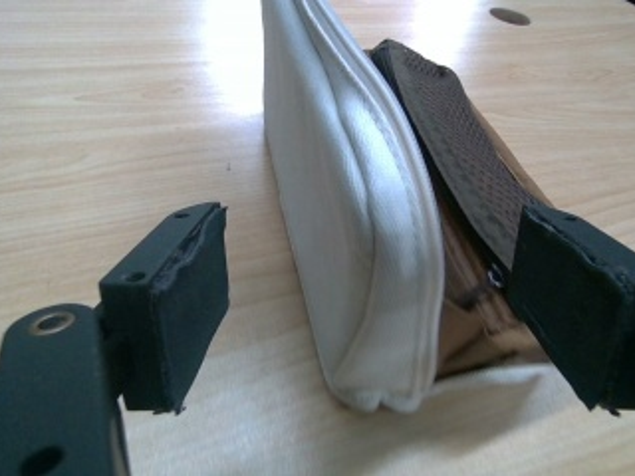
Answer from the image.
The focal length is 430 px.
The depth of the point at (332,431) is 16 centimeters.
From the viewpoint of this photo, the point at (68,149) is 25 centimeters away.
The point at (467,439) has a depth from the camera of 16 centimeters.
A string stretched from the point at (28,44) to the point at (231,195) would measure 22 centimeters.
From the viewpoint of this photo, the point at (157,387) is 8 centimeters away.
The camera sees the point at (245,237) at a depth of 22 centimeters.
Seen from the camera, the point at (28,44) lies at a depth of 32 centimeters.
